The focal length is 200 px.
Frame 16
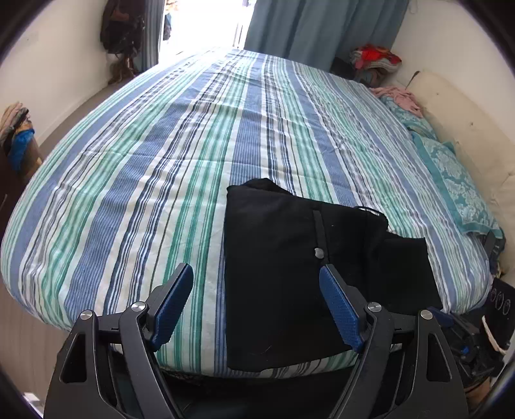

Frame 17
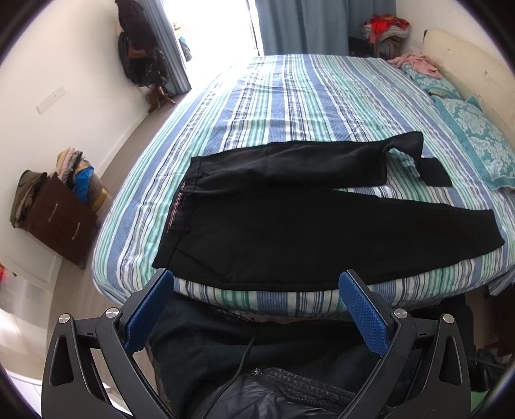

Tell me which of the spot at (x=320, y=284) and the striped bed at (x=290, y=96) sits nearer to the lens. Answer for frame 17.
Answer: Pretty sure it's the spot at (x=320, y=284).
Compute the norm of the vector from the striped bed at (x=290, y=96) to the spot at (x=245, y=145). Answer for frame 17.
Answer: I'd say 38.9 cm.
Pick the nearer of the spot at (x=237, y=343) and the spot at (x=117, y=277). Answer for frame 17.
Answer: the spot at (x=237, y=343)
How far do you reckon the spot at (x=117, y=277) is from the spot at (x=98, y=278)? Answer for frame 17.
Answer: I get 13.0 cm.
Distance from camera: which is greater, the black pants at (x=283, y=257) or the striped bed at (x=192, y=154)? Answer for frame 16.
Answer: The striped bed is more distant.
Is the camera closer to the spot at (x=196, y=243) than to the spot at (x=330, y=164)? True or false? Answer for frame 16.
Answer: true
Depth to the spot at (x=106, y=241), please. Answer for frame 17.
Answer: The depth is 45.4 cm.
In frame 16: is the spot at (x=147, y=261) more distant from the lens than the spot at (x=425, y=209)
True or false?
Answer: false
